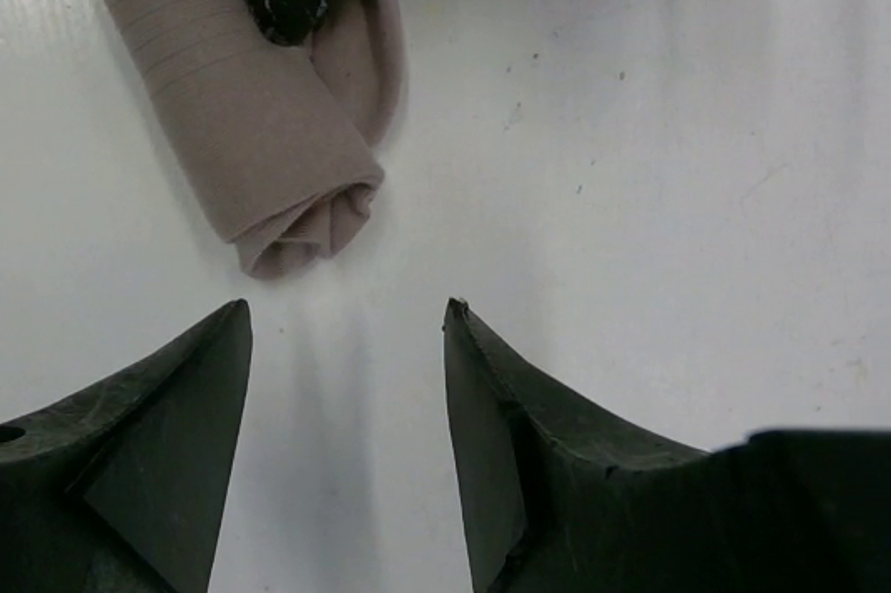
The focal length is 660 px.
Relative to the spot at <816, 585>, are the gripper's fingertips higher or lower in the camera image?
Higher.
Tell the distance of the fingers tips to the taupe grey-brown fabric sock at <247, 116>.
57 millimetres.
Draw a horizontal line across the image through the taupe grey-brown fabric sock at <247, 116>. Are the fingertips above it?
No.
